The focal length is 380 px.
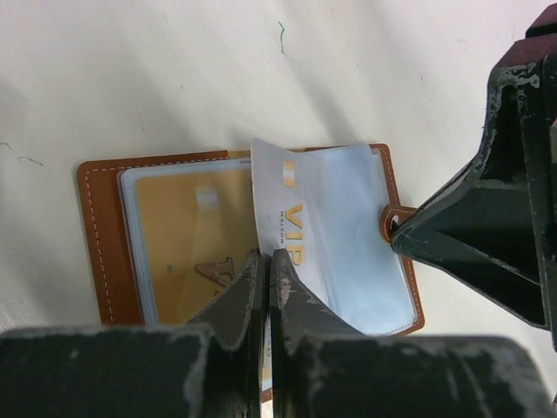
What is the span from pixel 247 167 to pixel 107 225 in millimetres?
59

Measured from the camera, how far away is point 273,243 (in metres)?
0.152

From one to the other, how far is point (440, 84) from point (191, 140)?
0.181 m

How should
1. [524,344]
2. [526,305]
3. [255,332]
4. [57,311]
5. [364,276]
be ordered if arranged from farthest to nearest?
[524,344] → [364,276] → [526,305] → [57,311] → [255,332]

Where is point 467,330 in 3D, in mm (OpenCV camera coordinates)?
(116, 75, 231)

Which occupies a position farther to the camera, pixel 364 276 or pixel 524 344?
pixel 524 344

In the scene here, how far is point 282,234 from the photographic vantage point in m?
0.156

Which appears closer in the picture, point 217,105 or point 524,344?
point 217,105

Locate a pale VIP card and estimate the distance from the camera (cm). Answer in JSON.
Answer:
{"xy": [290, 210], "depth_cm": 16.2}

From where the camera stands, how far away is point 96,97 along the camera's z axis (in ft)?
0.449

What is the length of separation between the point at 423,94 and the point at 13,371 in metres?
0.252

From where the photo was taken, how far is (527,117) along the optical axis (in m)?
0.094

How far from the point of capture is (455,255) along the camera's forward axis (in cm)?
16.5

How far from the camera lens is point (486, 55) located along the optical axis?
11.21 inches

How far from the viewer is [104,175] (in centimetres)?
13.4

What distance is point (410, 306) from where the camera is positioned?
0.197 m

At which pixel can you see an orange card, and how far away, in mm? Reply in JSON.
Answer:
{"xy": [177, 226], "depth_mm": 141}

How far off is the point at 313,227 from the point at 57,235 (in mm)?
101

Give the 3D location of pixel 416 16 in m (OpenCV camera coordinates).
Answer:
(0.090, -0.126, 0.246)
